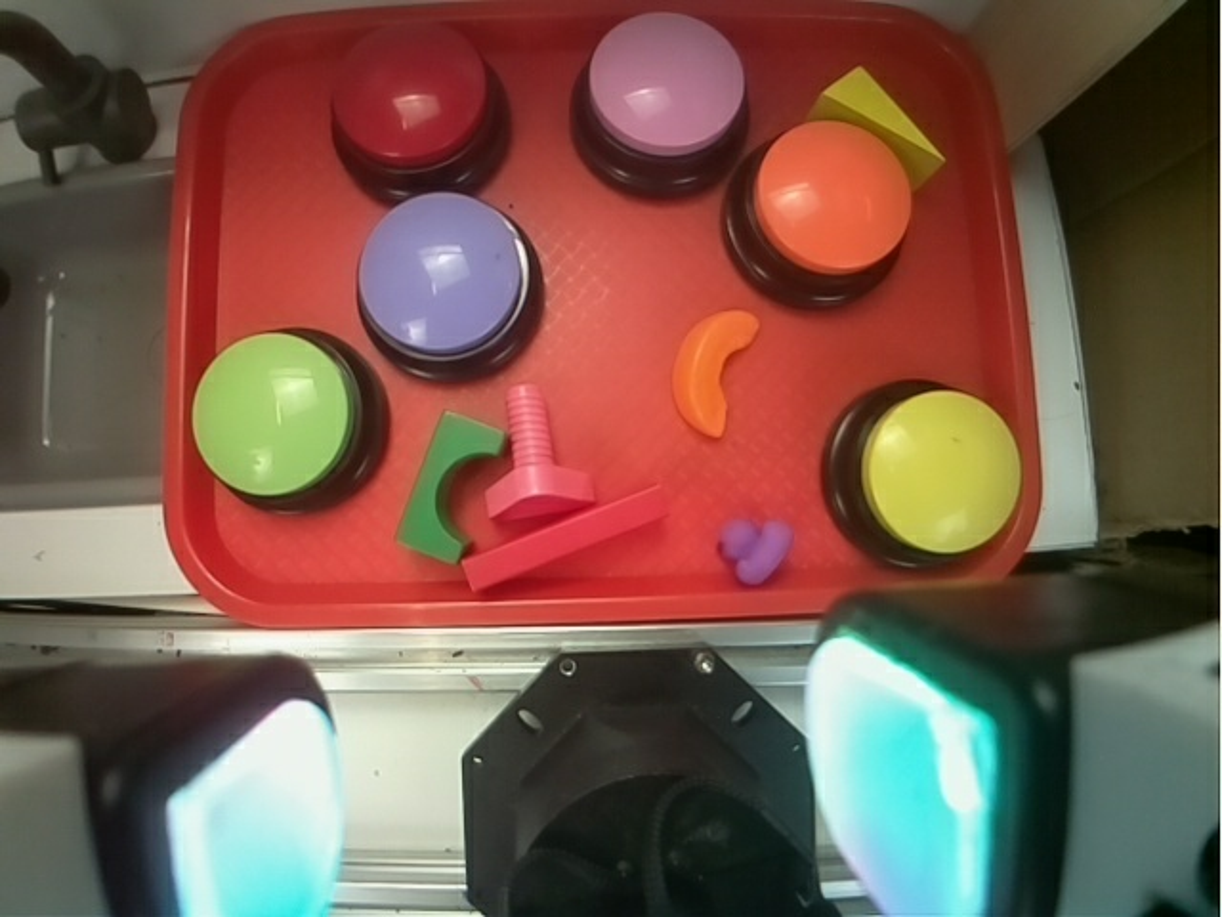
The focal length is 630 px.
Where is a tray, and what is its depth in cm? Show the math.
Pixel: (273, 220)
Endpoints: (171, 320), (1024, 303)
Apparent size = √((1024 - 171)² + (320 - 303)²) = 853 px
Actual size ≈ 41.5 cm
Distance = focal length × actual size / apparent size = 630 × 41.5 / 853 = 30.7 cm
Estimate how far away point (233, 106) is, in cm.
30.8
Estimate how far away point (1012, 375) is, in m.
0.297
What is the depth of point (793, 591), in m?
0.284
